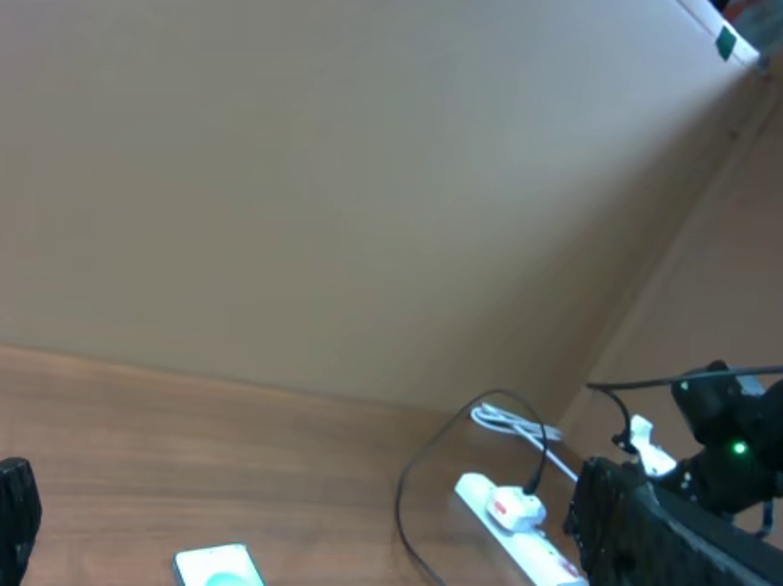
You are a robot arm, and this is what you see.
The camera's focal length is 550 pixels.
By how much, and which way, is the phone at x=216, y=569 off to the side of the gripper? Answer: Left 3.0 inches.
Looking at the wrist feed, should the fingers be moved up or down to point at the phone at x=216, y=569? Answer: Down.
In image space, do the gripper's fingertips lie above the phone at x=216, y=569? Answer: Yes.
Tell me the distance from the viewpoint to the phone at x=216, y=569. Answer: 17.5 inches.
